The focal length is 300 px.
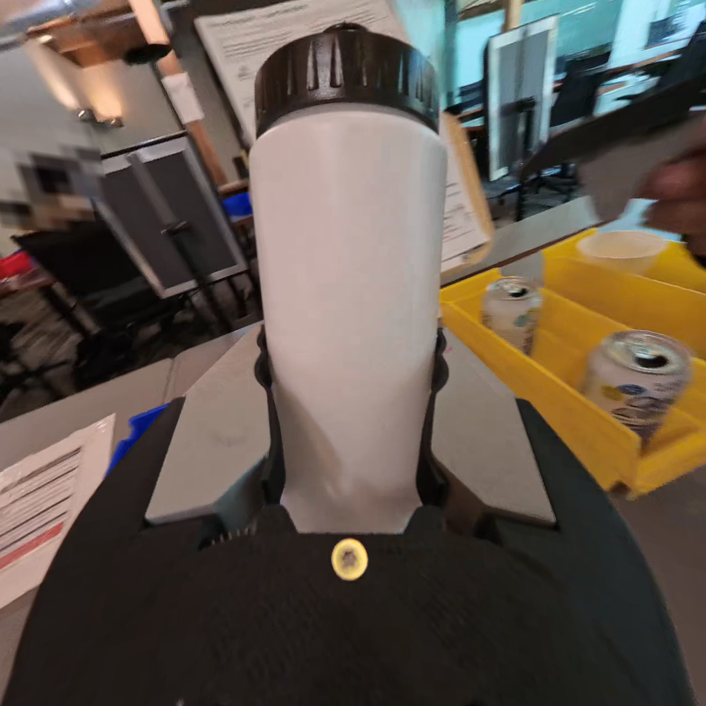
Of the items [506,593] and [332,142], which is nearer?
[506,593]

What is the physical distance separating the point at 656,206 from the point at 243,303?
2685mm

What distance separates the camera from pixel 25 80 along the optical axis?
4369 millimetres

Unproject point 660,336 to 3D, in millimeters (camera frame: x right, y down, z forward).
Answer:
(258, -14, 249)

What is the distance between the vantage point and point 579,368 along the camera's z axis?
1.136 feet

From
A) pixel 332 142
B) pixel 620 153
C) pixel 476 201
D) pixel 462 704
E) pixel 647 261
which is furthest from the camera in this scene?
pixel 476 201

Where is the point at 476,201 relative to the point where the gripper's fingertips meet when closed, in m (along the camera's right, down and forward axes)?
(0.196, -0.225, 0.317)

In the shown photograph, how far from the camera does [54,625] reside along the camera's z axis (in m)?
0.046

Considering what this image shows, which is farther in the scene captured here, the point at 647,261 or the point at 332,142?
the point at 647,261

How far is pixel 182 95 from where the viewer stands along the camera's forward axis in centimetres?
355.3

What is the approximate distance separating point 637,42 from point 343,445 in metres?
8.263

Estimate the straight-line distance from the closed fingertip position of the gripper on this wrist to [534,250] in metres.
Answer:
0.689

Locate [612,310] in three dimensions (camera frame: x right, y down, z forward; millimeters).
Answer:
(344, -57, 393)

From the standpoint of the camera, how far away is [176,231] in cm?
67.8

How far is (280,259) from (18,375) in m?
3.215

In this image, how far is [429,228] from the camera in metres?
0.095

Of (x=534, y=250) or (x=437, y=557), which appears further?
(x=534, y=250)

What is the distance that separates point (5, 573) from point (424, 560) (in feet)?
1.929

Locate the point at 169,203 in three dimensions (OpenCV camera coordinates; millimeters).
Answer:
(-418, -341, 676)

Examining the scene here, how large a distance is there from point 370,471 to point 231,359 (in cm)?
6.5

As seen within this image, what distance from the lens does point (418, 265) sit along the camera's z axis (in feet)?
0.311

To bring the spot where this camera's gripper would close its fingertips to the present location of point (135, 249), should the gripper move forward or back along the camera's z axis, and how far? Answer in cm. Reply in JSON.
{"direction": "forward", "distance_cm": 55.3}

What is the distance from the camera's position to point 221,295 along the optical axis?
296.3 cm

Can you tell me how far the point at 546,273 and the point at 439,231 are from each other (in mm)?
461

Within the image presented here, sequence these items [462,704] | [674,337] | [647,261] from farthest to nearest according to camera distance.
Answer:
[647,261]
[674,337]
[462,704]

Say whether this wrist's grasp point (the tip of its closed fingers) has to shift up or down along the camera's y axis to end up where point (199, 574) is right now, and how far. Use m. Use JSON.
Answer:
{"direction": "down", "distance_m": 0.050}

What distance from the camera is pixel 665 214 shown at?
0.621ft
